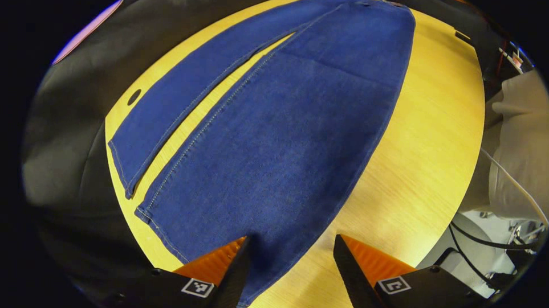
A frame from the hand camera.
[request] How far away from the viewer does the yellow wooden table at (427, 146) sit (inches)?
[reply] 6 in
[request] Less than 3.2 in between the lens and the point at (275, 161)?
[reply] no
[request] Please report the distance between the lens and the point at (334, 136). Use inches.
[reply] 7 in
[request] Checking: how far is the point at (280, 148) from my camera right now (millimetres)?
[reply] 181 mm
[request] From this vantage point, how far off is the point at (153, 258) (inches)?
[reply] 7 in
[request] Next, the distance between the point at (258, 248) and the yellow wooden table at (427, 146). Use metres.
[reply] 0.21 m
